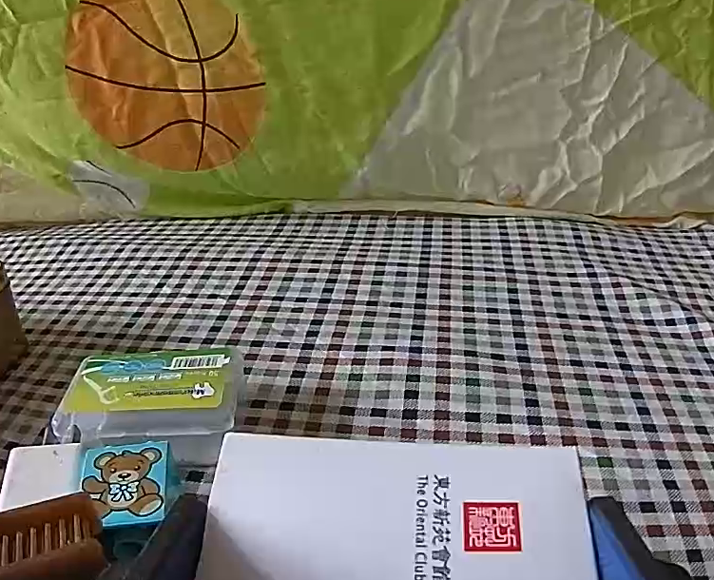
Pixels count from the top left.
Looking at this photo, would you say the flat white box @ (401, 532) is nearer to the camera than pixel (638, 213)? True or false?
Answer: true
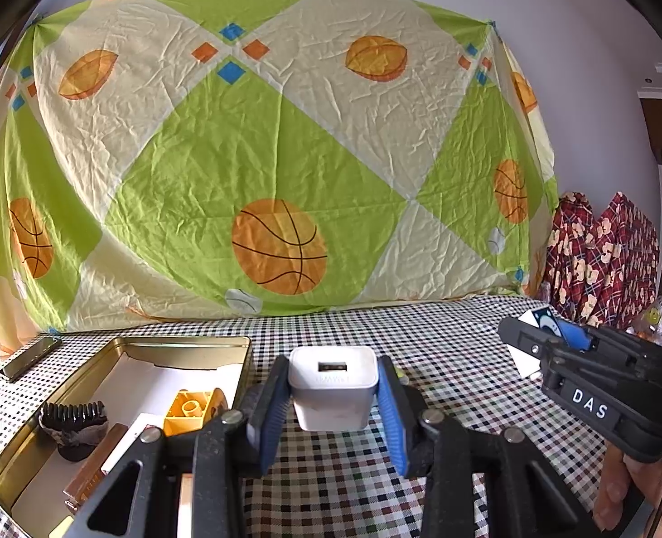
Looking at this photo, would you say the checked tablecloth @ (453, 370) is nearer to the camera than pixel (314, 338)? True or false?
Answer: true
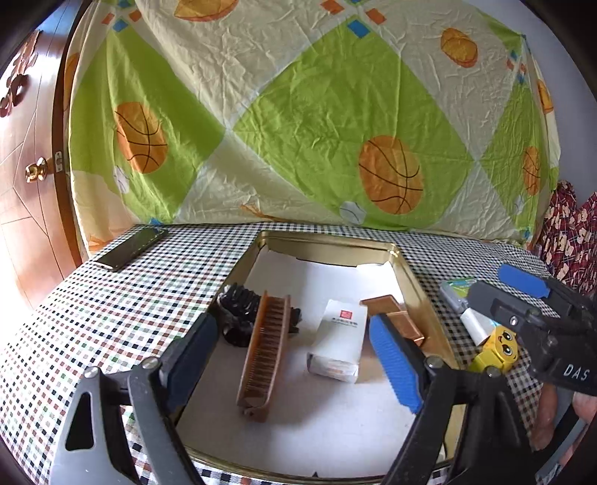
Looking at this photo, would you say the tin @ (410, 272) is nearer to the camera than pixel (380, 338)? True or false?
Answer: false
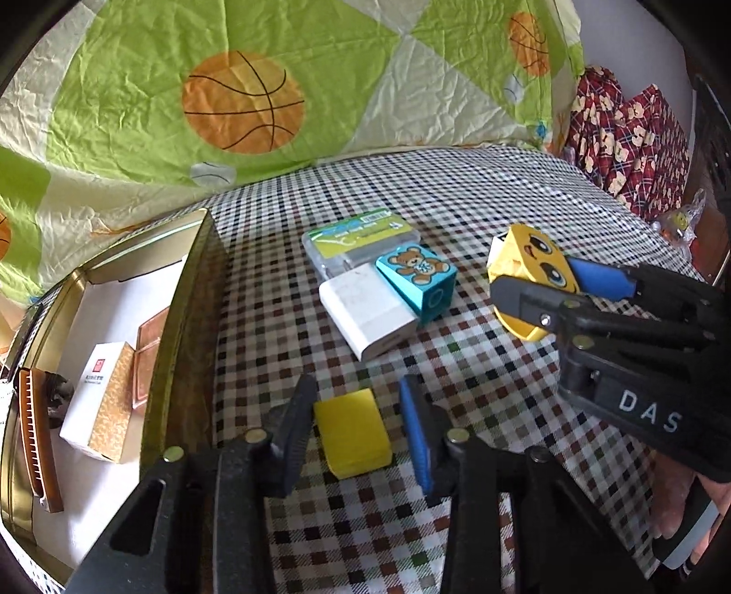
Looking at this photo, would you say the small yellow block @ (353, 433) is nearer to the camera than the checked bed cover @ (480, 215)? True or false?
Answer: true
